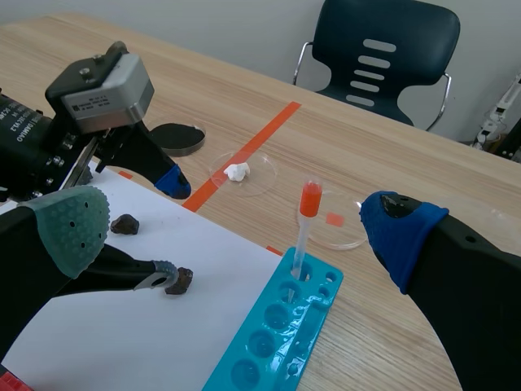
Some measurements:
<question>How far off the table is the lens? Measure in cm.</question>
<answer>29.2 cm</answer>
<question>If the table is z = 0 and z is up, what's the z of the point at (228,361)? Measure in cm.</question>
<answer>6.8 cm</answer>
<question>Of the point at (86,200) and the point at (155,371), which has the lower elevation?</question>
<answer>The point at (155,371)</answer>
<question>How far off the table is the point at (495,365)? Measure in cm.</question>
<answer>22.5 cm</answer>
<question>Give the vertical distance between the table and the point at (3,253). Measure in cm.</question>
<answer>22.5 cm</answer>
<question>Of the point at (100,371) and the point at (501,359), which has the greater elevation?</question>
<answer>The point at (501,359)</answer>
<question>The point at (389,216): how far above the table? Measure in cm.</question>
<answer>22.0 cm</answer>
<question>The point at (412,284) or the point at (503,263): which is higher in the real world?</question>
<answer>The point at (503,263)</answer>
